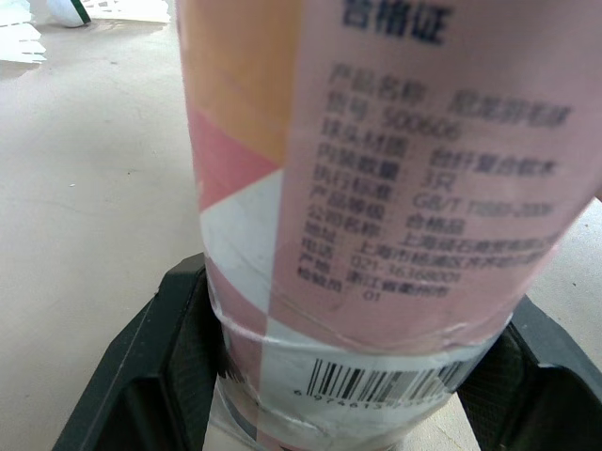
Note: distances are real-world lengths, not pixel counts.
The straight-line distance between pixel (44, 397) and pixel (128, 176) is 81mm.
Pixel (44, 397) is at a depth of 82mm.
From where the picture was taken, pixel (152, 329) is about 62mm away.
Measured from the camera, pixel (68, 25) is 243mm away.
